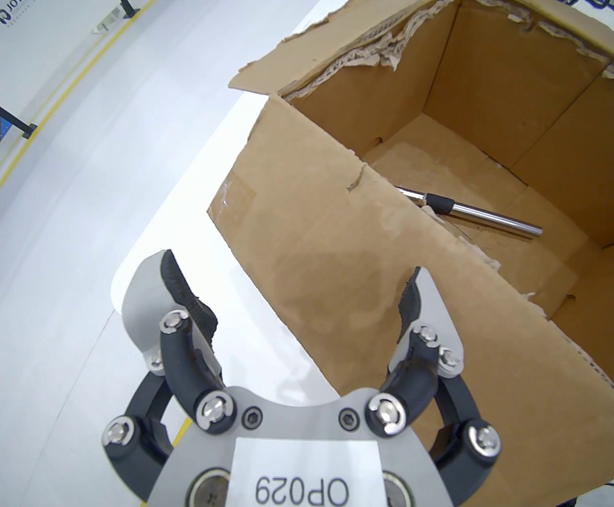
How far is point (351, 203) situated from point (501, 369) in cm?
10.7

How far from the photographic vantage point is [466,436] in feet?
0.211

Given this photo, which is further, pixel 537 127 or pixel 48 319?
pixel 48 319

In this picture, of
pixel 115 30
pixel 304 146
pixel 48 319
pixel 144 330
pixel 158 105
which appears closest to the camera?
pixel 144 330

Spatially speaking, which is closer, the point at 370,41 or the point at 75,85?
the point at 370,41

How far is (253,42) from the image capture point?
4.766ft

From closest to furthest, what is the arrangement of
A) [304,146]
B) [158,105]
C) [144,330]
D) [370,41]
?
1. [144,330]
2. [304,146]
3. [370,41]
4. [158,105]

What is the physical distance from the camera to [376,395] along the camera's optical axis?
0.062 m

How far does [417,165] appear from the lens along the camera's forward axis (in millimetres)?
298

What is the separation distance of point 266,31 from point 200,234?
1.881 metres

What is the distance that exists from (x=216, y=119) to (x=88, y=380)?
1465mm

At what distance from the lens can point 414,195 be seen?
27.3cm

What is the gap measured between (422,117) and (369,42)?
17.8 centimetres

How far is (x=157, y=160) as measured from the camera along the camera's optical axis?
1281mm

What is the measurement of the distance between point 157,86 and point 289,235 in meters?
2.022

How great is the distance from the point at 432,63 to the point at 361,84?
115 millimetres

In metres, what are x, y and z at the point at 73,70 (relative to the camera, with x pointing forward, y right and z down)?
(1.793, -1.978, -1.658)

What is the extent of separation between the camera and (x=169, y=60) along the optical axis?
157.1cm

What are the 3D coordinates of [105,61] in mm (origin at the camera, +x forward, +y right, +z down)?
(1780, -1643, -1682)

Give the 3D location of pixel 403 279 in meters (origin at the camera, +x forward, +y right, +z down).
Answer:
(0.110, 0.051, 0.010)

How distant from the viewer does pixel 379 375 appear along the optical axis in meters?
0.117

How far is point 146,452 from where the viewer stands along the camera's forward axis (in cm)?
6.2

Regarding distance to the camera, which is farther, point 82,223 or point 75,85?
point 75,85
